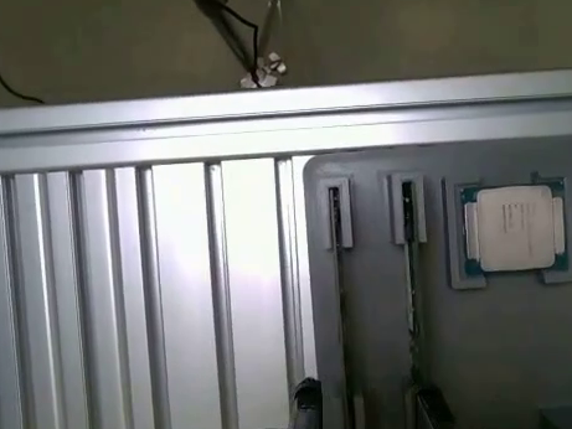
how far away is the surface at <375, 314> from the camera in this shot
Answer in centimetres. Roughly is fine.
approx. 25cm

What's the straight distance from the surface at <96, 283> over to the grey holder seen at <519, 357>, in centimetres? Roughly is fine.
approx. 24cm

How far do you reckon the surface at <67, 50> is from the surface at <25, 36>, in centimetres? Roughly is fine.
approx. 11cm

